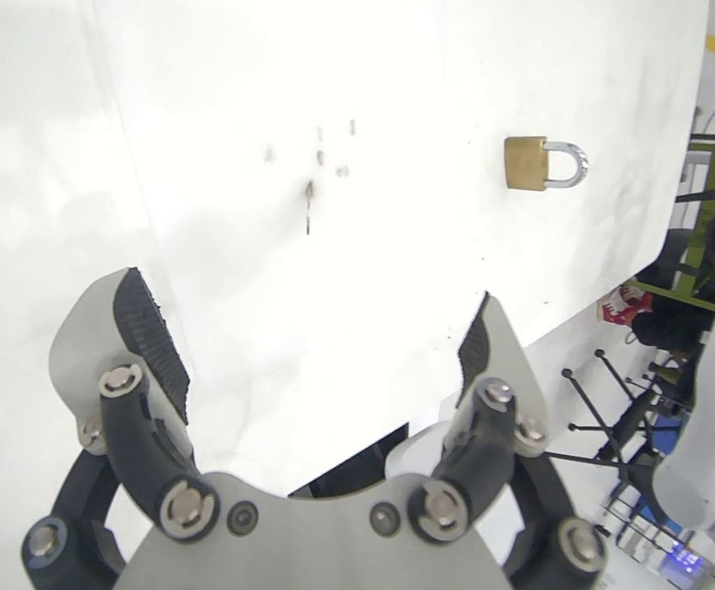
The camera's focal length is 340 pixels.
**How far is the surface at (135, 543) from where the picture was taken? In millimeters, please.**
214 mm

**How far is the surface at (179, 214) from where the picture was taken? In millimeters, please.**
162 mm

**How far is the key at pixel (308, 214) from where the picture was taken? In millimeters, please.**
206 mm

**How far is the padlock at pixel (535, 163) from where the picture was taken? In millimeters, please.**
279 mm

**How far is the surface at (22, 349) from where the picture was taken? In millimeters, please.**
141 mm

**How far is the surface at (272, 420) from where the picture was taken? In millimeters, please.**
249 mm

